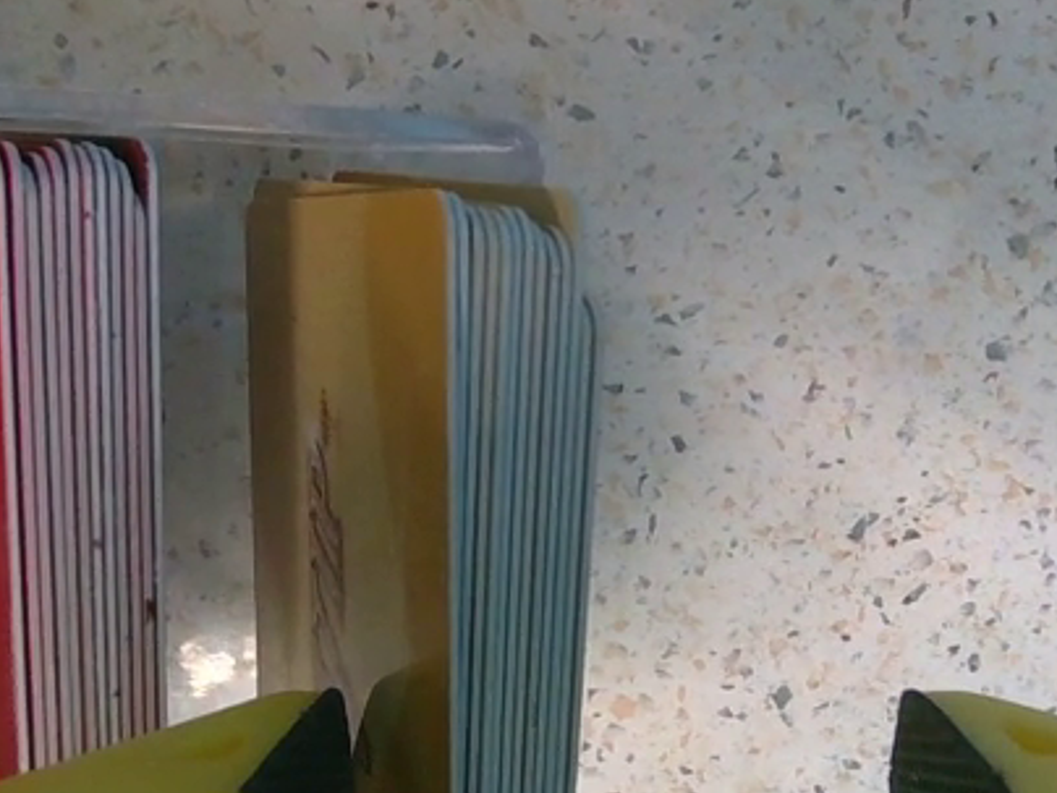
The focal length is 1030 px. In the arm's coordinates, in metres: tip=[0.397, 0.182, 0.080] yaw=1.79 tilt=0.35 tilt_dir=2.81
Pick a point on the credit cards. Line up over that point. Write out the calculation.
Credit cards: pixel (514, 511)
Spot straight below the gripper: (537, 514)
Offset right in the image ~ -0.011 m
Offset up in the image ~ 0.026 m
Image right, in the arm's axes = (cos(yaw), sin(yaw)) = (cos(1.79), sin(1.79)) = (-0.217, 0.976)
Image up, in the arm's axes = (-sin(yaw), cos(yaw)) = (-0.976, -0.217)
Move = offset right * image right + offset up * image up = -0.011 * (-0.217, 0.976) + 0.026 * (-0.976, -0.217) = (-0.023, -0.016) m
New position = tip + move = (0.397, 0.182) + (-0.023, -0.016) = (0.374, 0.166) m
Distance to move = sqrt((-0.023)**2 + (-0.016)**2) = 0.028 m
Lined up to begin with (within 0.02 m)? 0.028 >= 0.02, so no
